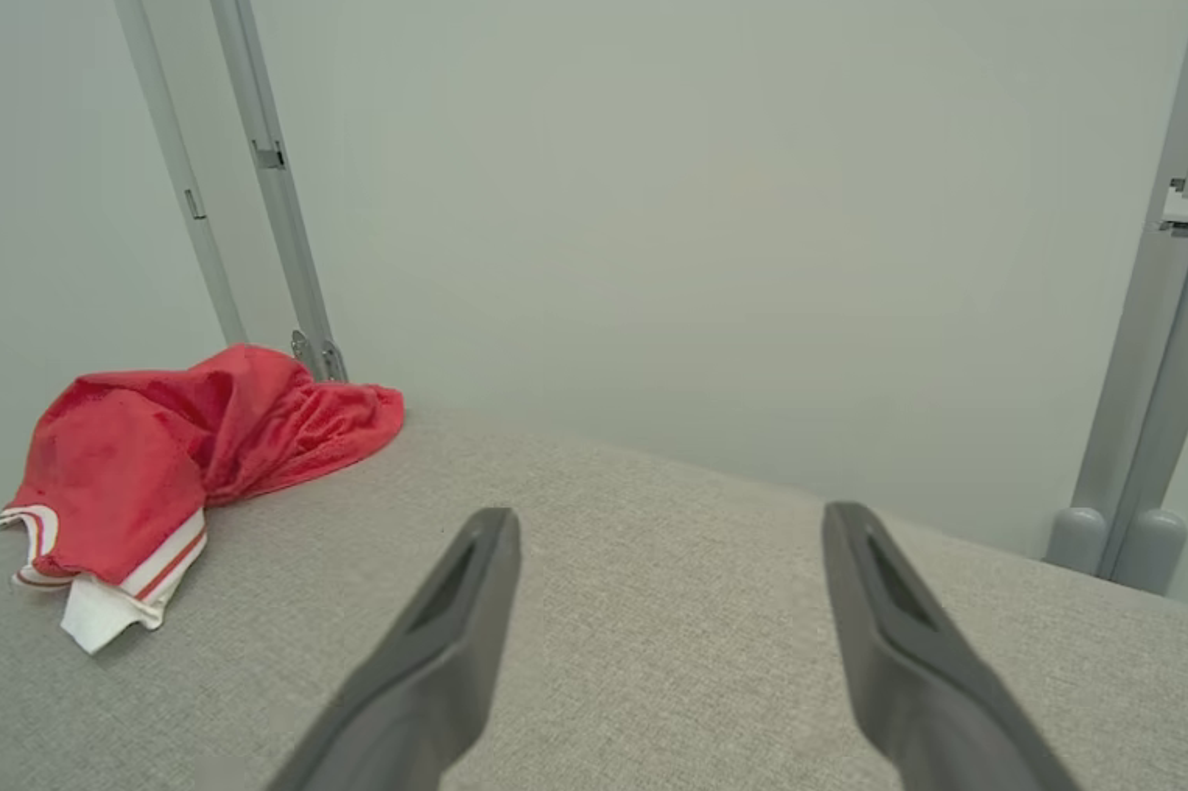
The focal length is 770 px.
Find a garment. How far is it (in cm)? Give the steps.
Location: (162, 444)
Opposite edges: (18, 582), (295, 360)
Span in pixels = √((295 - 18)² + (582 - 360)²) = 355 px
True span ≈ 19.0 cm
Depth = focal length · true span / span in pixels = 770 · 19.0 / 355 = 41.2 cm
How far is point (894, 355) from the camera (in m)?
0.658
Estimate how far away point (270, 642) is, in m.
0.330
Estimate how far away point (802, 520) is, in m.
0.417
